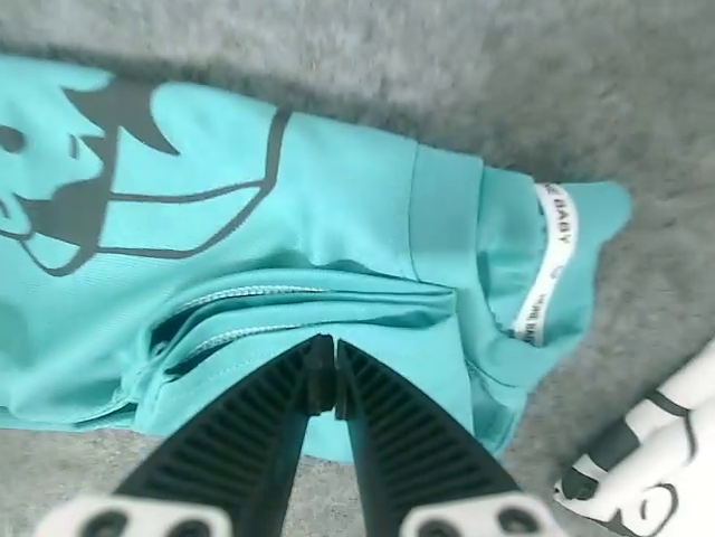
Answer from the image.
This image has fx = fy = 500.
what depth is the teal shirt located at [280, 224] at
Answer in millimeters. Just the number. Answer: 153
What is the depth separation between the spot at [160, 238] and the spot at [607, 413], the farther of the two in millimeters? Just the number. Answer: 53
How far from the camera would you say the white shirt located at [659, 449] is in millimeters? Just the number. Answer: 194
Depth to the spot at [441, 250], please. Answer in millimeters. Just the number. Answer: 151
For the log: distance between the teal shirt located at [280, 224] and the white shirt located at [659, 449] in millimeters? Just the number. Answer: 167
